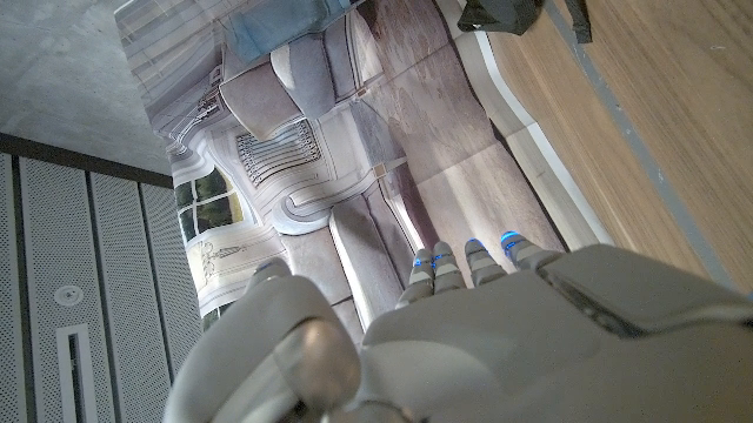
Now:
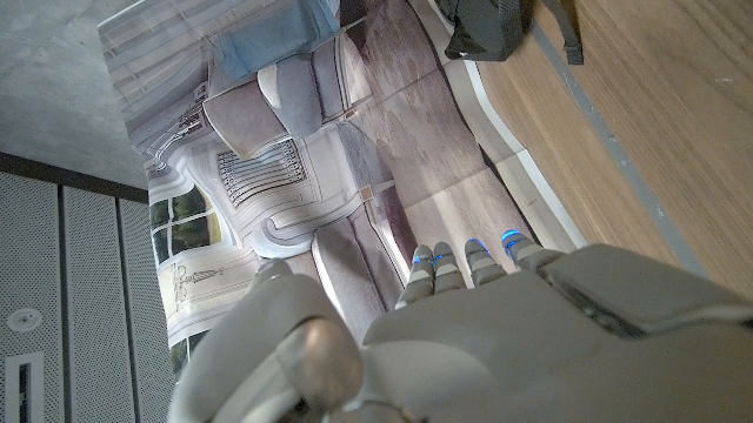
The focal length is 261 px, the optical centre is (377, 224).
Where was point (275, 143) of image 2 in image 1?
[290, 124]
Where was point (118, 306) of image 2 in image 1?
[148, 284]
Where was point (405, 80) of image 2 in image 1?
[416, 56]
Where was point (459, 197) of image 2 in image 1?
[470, 172]
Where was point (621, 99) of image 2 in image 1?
[627, 68]
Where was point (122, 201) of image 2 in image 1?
[144, 185]
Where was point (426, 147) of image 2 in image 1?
[437, 123]
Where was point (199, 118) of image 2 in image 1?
[216, 101]
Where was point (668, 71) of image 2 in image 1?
[670, 40]
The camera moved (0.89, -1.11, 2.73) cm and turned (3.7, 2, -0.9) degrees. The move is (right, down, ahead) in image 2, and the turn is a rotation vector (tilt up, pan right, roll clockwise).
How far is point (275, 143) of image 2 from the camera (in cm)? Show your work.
Match in image 1: (290, 124)
Lens distortion: small, but non-square pixels can throw off triangulation
Depth by eye ≈ 61.3 cm
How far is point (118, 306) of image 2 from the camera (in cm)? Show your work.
Match in image 1: (148, 284)
Lens distortion: small
Without the rotation = (148, 284) rotated by (-3.7, -2, 0.9) degrees = (126, 300)
Parallax in x = 126 - 118 = 8 px, too small to triangulate
Depth by eye ≈ 110.6 cm
